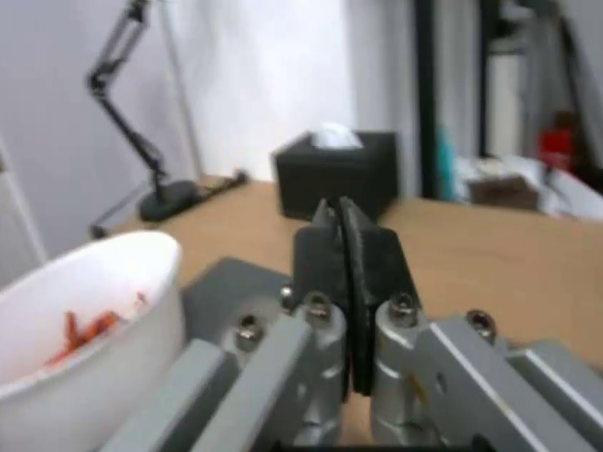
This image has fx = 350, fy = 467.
Please report the distance between the lens and the point at (423, 152). (Unit: inches) No need to be exact. Use a full sentence.
The point at (423, 152) is at a depth of 29 inches.
Quick one: depth of the point at (251, 100), in inches? No need to be exact. Use a full sentence.
The point at (251, 100) appears at a camera distance of 32 inches.
Tell me if the point at (224, 224) is nearer to the camera than 50 inches. (yes/no)
Yes
